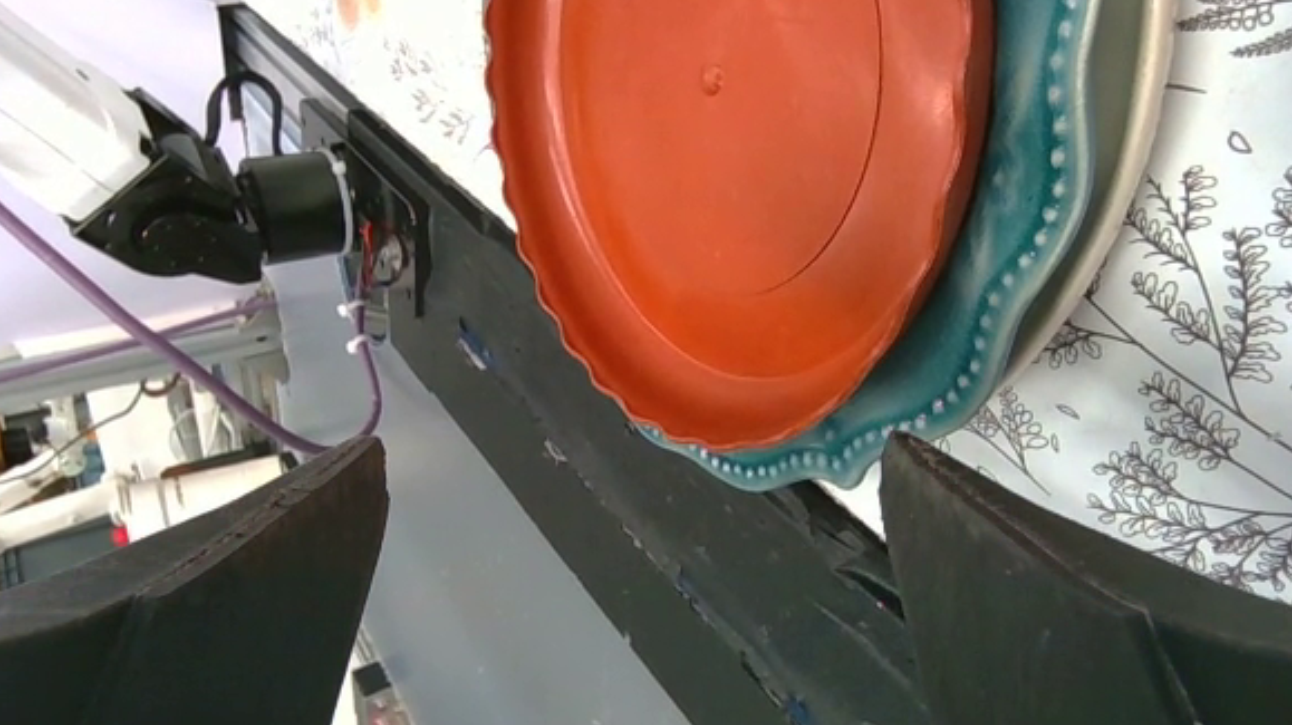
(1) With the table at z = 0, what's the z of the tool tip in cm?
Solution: 9.0
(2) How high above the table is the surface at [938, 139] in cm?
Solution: 2.9
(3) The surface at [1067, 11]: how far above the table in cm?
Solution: 3.5
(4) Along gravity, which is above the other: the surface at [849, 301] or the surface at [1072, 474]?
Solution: surface at [849, 301]
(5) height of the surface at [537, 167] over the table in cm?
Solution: 3.5
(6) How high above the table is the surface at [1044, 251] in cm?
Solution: 3.4
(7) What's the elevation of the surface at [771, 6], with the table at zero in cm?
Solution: 2.5
